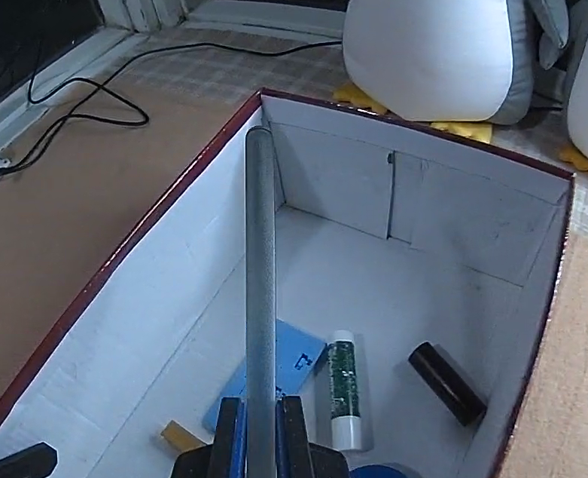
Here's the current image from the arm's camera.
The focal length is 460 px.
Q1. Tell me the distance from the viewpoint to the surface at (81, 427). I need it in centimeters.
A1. 22 cm

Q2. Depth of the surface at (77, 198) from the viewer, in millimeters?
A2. 393 mm

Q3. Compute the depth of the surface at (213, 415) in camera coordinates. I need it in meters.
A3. 0.25 m

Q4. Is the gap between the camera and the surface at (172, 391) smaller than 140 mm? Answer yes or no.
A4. No

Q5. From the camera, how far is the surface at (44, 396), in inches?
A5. 7 in

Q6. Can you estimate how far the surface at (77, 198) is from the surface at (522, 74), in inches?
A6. 16 in

